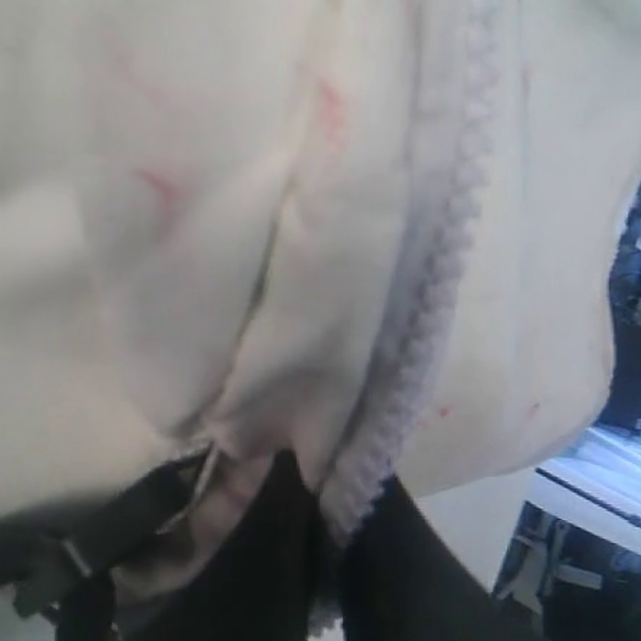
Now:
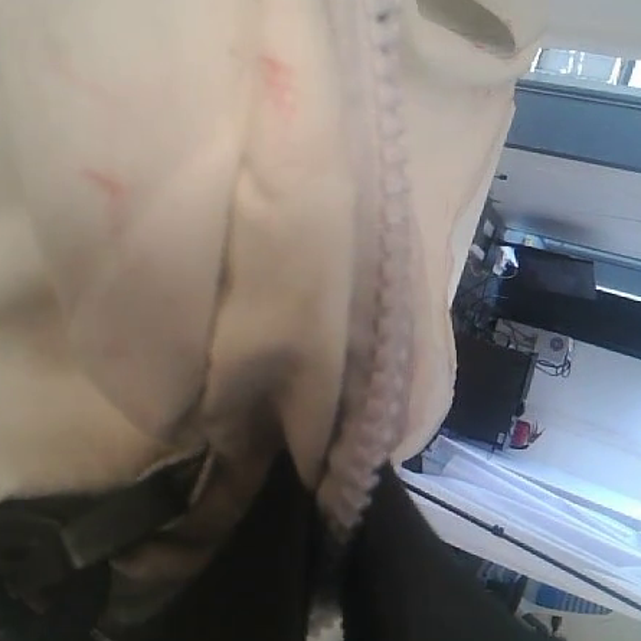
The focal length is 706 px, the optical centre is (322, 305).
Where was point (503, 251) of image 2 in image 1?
out of view
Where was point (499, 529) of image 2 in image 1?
[636, 518]
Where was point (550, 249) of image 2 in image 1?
out of view
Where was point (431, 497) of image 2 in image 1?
[560, 480]
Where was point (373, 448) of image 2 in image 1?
moved
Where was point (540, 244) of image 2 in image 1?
out of view
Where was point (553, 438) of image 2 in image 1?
out of view
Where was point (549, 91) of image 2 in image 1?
out of view
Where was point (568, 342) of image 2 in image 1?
out of view
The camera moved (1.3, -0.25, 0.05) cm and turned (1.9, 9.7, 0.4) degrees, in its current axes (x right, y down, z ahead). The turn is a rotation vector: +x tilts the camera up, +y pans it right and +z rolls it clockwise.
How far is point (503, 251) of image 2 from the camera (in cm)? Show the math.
Same point in image 1: out of view, so can't triangulate
Estimated depth ≈ 340.4 cm
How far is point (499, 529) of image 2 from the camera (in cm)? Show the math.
Same point in image 1: (636, 518)
Lens distortion: small
Without the rotation = (636, 518) rotated by (-1.9, -9.7, -0.4) degrees = (505, 529)
Disparity in x = 505 − 499 = 6 px, too small to triangulate
Estimated depth ≈ 277.7 cm
